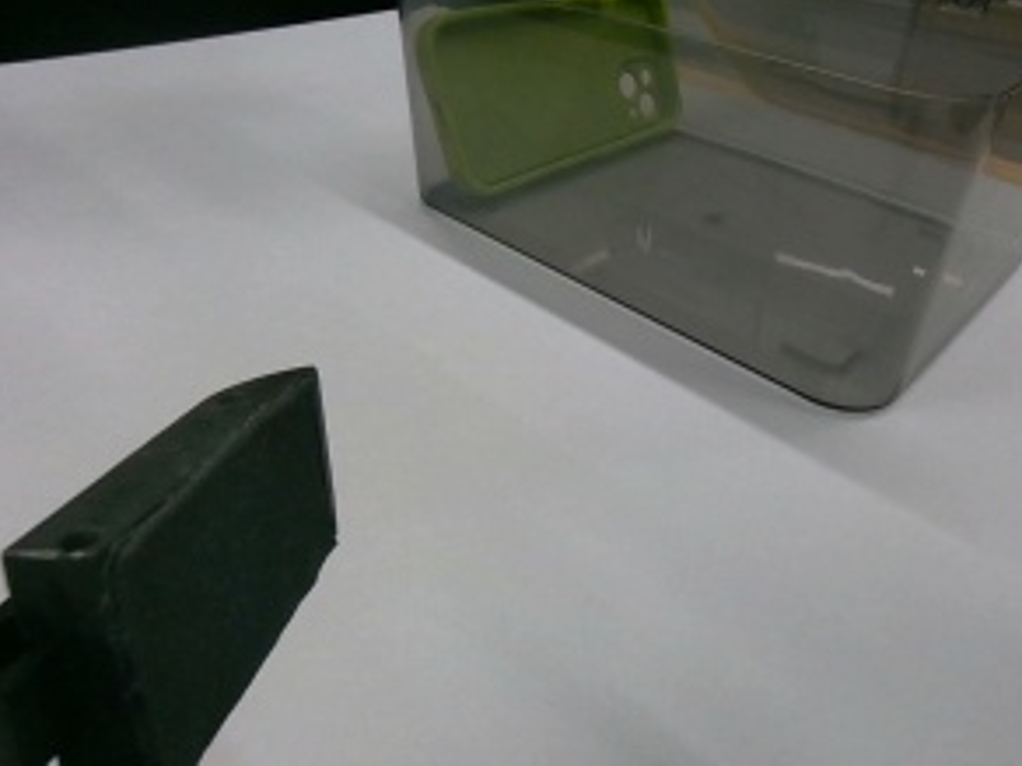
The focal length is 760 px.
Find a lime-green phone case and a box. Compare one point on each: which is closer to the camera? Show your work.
Lime-green phone case: pixel (551, 75), depth ≈ 25.0 cm
Box: pixel (736, 124), depth ≈ 21.1 cm
Compare the depths: 21.1 < 25.0
Closer: box
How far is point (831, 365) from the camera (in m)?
0.23
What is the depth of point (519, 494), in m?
0.20
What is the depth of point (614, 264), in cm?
26.7
